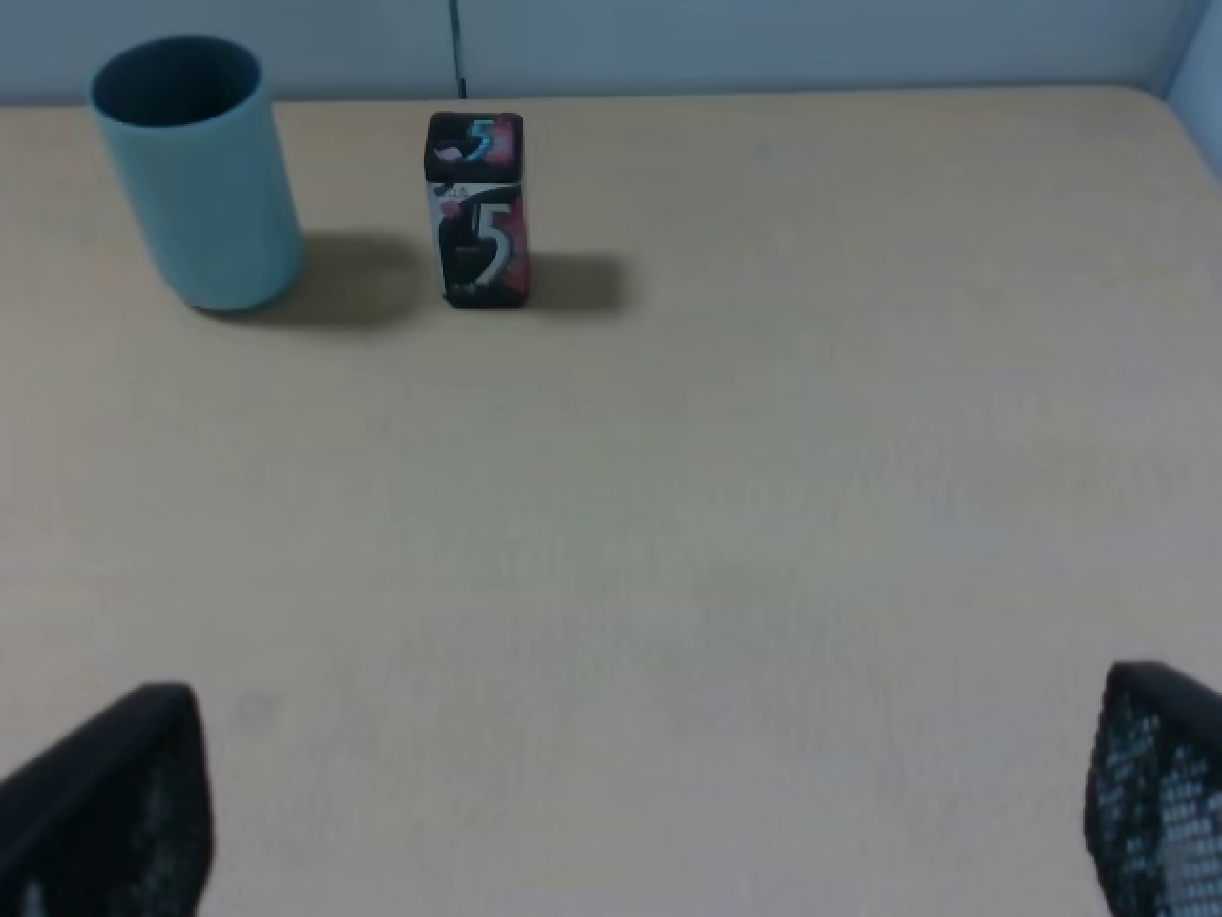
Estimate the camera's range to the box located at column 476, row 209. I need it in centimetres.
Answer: Maybe 50.6 centimetres.
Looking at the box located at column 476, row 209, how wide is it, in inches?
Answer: 1.6 inches
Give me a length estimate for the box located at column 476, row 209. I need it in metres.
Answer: It's 0.088 metres long.
